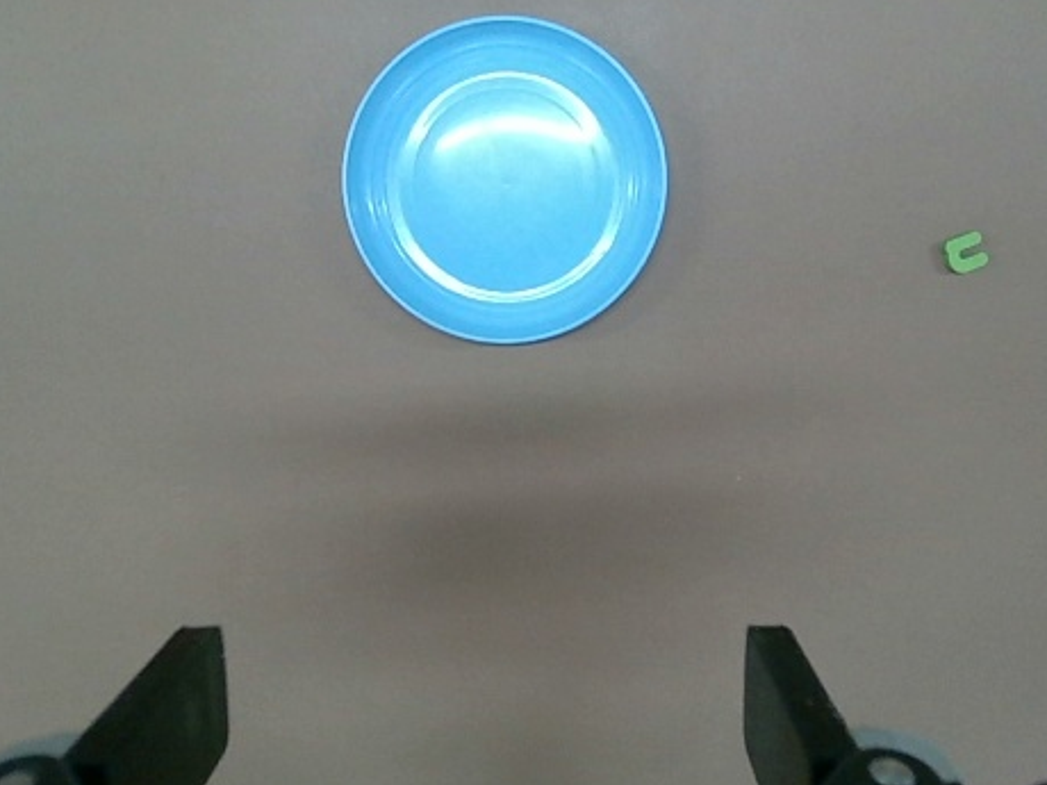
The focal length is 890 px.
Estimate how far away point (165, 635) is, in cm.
59.4
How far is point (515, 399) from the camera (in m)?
0.58
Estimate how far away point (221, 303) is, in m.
0.57
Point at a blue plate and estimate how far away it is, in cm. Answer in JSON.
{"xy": [504, 153], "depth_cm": 55.4}
